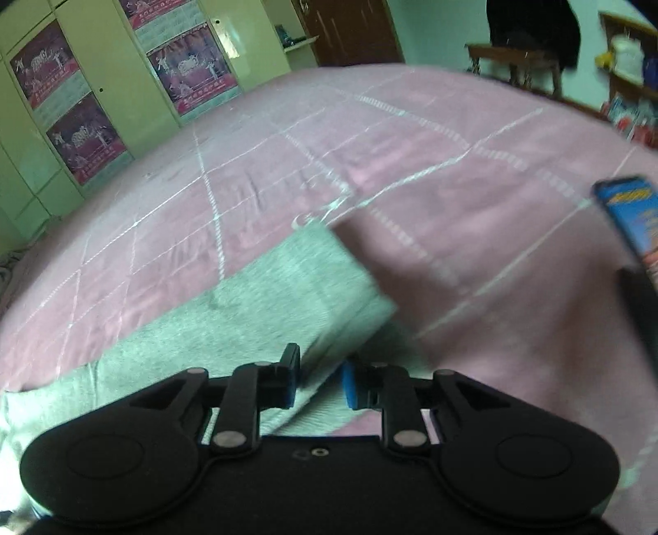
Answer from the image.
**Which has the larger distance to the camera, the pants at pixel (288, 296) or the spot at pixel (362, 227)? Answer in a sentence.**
Out of the pants at pixel (288, 296) and the spot at pixel (362, 227), the one further from the camera is the spot at pixel (362, 227).

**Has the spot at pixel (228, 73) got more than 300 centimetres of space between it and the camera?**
no

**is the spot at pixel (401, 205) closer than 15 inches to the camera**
yes

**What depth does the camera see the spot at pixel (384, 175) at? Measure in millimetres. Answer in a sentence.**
The z-distance from the camera to the spot at pixel (384, 175) is 294 millimetres.

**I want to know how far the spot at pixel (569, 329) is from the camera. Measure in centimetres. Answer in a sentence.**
The depth of the spot at pixel (569, 329) is 12.8 centimetres.

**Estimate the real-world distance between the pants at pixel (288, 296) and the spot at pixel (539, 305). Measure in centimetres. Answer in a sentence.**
Going straight from the pants at pixel (288, 296) to the spot at pixel (539, 305) covers 16.1 centimetres.

